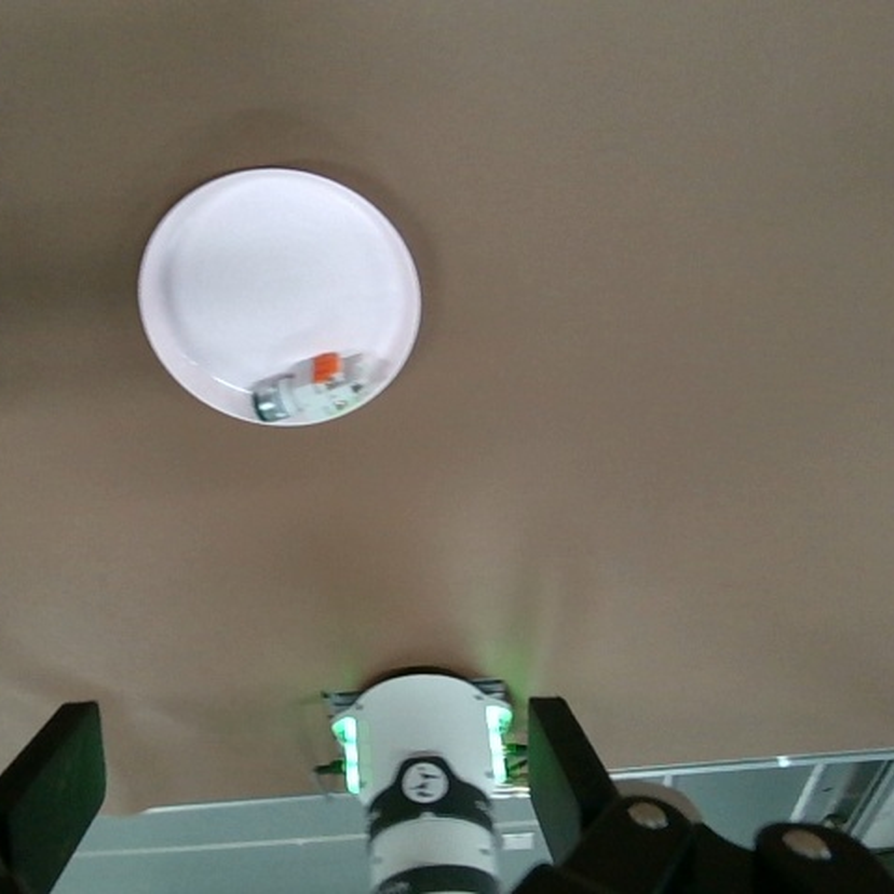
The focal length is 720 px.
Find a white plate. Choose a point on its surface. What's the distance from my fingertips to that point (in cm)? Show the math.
Where the fingertips would meet: pixel (315, 712), depth ≈ 16.4 cm
White plate: pixel (274, 269), depth ≈ 47.8 cm
Ahead = object depth − fingertip depth = 47.8 − 16.4 = 31.4 cm
Right of the fingertips ≈ -4.8 cm
Down from the fingertips ≈ -18.0 cm
Distance = √(ahead² + right² + down²) = √(31.4² + (-4.8)² + (-18.0)²) = 36.5 cm
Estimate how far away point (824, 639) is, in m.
0.72
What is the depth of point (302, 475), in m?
0.58
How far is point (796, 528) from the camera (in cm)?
62.7
